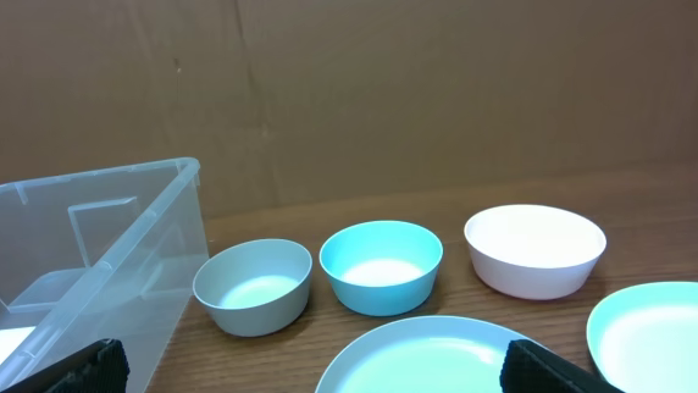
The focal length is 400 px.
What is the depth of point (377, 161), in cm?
60.0
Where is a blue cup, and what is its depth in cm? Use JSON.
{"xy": [381, 256], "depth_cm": 44.0}
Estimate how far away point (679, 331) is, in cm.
30.4
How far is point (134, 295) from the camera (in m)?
0.307
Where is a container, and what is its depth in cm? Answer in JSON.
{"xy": [251, 282], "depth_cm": 44.3}
